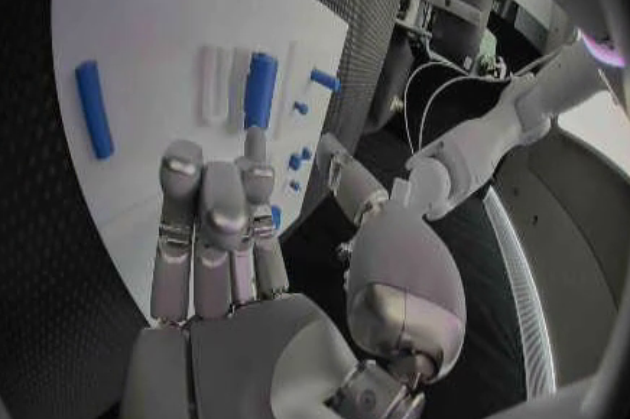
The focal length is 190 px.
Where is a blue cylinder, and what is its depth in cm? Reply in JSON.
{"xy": [265, 68], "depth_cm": 15.9}
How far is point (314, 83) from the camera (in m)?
0.284
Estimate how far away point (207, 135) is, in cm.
17.5
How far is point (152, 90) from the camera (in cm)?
11.5
